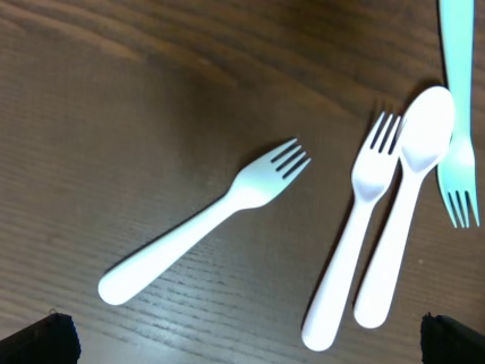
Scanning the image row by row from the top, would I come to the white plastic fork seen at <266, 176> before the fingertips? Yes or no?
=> yes
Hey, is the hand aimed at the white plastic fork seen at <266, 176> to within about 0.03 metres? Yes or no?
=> yes
